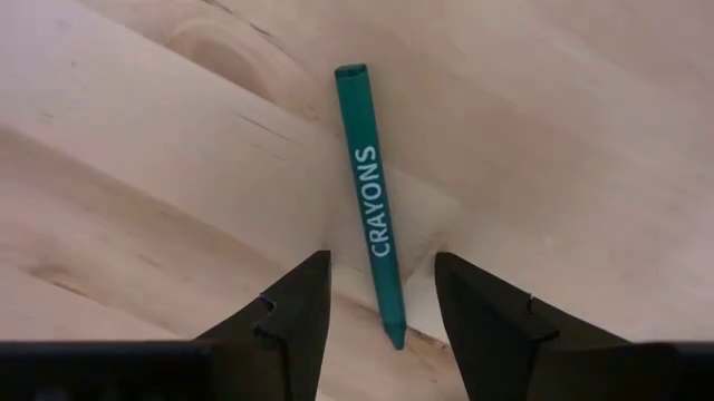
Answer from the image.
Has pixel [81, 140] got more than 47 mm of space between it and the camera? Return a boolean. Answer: true
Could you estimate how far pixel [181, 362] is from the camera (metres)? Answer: 0.035 m
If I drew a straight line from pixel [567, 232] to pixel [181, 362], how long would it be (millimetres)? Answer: 98 mm
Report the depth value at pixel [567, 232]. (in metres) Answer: 0.098 m
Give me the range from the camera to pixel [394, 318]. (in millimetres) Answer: 109 mm
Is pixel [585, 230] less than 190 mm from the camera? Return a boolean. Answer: true
